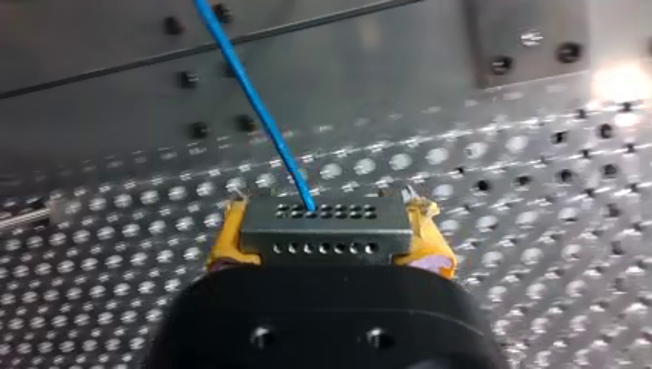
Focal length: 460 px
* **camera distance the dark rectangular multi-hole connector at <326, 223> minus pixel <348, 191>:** -0.151m
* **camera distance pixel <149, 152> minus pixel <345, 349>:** 0.221m
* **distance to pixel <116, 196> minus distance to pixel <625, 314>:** 0.041m
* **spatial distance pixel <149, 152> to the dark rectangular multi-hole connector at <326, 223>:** 0.211m
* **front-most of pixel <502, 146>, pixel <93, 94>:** Pixel <502, 146>
